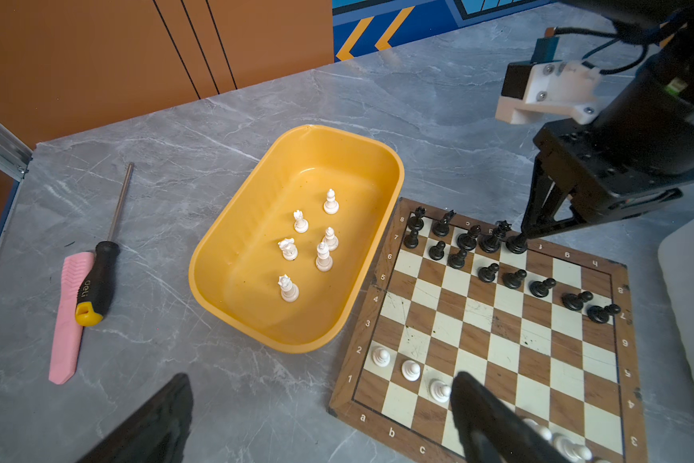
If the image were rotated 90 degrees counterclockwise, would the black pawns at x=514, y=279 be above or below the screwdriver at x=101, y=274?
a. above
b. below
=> a
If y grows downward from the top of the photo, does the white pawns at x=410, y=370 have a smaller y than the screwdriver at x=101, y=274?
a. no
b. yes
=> a
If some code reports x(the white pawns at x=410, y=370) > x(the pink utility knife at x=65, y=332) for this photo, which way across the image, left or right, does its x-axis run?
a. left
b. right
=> b
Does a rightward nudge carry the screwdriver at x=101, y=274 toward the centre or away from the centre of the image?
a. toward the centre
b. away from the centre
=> a
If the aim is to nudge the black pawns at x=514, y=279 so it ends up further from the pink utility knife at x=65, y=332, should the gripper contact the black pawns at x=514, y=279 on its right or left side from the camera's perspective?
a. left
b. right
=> a
